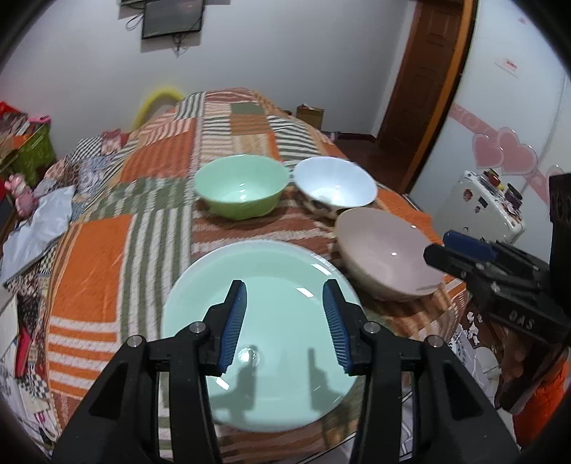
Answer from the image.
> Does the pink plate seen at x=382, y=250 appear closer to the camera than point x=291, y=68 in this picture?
yep
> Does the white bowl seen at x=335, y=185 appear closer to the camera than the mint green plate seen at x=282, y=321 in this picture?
nope
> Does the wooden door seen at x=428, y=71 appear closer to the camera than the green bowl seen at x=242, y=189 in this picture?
nope
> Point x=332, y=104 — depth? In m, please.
1.780 meters
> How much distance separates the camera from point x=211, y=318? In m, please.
0.082 meters
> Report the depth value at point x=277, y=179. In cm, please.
33.5 centimeters
